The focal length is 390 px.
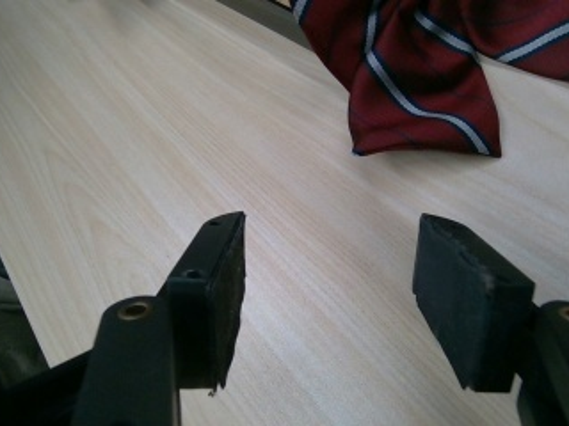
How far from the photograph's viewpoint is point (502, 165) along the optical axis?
0.505ft

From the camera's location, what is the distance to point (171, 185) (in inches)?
8.74

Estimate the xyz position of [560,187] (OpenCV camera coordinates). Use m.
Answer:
(0.105, -0.010, 0.143)

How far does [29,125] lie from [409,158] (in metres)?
0.29

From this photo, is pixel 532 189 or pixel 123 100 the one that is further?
pixel 123 100

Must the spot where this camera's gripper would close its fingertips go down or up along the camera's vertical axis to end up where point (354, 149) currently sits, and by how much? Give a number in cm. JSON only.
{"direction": "up", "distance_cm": 3.2}

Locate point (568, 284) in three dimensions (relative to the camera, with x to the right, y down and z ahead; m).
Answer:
(0.101, 0.026, 0.134)

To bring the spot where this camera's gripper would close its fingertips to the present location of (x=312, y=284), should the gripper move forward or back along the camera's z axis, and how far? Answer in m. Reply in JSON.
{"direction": "forward", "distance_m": 0.059}

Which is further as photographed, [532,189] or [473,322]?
[532,189]

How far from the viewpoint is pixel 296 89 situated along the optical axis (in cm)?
20.7

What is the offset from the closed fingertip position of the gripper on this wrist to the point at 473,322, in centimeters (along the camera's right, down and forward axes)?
(2.6, 1.5, -3.8)

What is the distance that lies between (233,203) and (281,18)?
0.11 metres

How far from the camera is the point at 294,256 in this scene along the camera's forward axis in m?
0.18

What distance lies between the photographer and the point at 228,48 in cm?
23.6

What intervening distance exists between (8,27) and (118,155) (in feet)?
0.76

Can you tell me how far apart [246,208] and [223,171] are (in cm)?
2.8

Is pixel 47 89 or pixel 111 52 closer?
pixel 111 52

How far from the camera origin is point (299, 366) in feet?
0.54

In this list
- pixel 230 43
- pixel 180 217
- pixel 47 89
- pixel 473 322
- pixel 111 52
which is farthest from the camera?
pixel 47 89

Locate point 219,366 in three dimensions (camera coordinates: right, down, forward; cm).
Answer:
(-1.3, 3.1, 7.8)

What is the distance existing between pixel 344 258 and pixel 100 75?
0.750 feet

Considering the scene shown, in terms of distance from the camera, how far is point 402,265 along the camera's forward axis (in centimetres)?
15.9

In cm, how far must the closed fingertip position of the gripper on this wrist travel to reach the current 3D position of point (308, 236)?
6.7

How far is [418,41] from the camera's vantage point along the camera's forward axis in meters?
0.16

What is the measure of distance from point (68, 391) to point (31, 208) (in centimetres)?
24.9

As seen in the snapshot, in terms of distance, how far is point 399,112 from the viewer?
164mm

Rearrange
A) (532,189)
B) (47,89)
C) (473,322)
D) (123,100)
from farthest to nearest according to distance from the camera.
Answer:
(47,89) > (123,100) > (532,189) > (473,322)
